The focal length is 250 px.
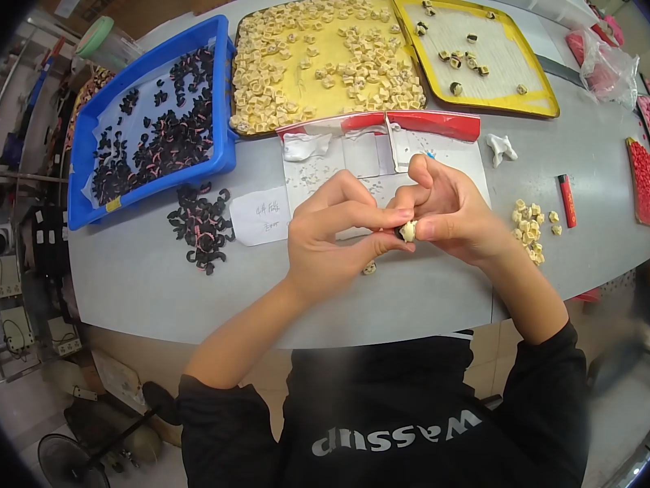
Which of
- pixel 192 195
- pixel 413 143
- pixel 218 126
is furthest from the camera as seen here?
pixel 192 195

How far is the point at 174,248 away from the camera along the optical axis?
0.951ft

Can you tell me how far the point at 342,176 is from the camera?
0.573 feet

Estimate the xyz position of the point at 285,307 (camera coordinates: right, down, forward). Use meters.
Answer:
(-0.035, 0.056, 0.216)

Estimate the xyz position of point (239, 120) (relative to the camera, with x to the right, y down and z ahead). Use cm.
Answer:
(-10.2, -14.5, 25.8)

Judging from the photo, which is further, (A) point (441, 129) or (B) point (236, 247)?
(B) point (236, 247)

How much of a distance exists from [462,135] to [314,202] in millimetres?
204

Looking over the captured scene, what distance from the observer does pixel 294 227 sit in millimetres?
177

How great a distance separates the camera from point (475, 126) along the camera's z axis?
0.230m

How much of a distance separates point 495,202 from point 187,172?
354 mm

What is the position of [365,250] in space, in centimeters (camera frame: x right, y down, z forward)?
(3.0, 0.5, 18.3)

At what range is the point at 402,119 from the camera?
23.5 cm

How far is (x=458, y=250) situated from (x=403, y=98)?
0.599 feet

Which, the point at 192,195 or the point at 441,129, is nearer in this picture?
the point at 441,129

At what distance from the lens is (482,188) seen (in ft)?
0.827

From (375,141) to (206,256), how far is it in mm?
242

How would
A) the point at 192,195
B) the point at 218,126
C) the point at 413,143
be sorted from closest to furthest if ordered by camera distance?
the point at 218,126, the point at 413,143, the point at 192,195

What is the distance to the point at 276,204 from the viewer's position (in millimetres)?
279

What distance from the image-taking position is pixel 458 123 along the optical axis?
230 mm

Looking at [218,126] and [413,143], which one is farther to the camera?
[413,143]

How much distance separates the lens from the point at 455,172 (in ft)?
0.611

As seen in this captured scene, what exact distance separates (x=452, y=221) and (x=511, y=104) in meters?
0.252

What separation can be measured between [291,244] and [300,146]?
137mm
